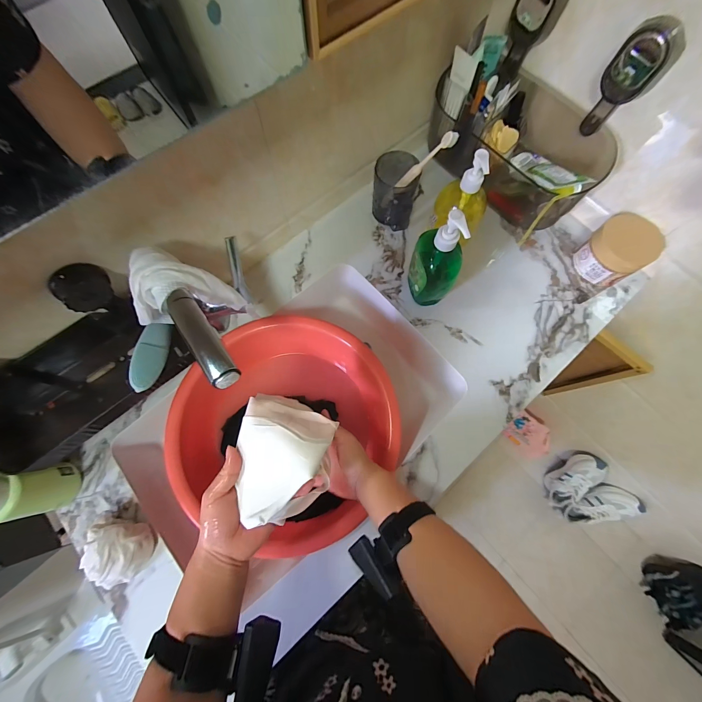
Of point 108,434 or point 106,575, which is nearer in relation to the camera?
point 106,575

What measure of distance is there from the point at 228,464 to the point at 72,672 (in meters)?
1.34

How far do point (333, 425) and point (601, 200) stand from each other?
24.54 inches

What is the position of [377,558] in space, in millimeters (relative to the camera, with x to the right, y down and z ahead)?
(31, 246, 369)

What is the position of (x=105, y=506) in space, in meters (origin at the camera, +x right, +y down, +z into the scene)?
(-0.371, 0.236, 0.471)

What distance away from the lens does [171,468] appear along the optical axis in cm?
46.7

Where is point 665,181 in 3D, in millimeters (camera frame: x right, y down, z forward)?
(482, -260, 477)

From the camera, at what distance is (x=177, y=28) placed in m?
1.37

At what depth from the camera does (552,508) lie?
1.19 meters

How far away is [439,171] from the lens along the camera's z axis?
2.094 feet

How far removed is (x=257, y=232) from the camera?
51.0 cm

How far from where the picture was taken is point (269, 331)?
0.55 metres

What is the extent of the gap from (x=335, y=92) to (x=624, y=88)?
0.39m

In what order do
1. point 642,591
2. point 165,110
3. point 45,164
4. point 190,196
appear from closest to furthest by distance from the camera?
point 190,196
point 45,164
point 642,591
point 165,110

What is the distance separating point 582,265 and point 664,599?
1.33 m

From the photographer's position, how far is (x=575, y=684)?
0.691 feet

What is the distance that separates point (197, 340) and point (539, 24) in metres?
0.63

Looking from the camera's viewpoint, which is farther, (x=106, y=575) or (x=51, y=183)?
(x=51, y=183)

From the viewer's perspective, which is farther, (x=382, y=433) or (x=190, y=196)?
(x=382, y=433)

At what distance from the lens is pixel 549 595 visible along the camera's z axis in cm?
106.8

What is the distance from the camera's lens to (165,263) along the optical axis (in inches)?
13.24

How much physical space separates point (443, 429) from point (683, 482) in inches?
36.85

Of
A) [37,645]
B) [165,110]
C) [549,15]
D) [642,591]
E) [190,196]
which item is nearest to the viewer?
[190,196]
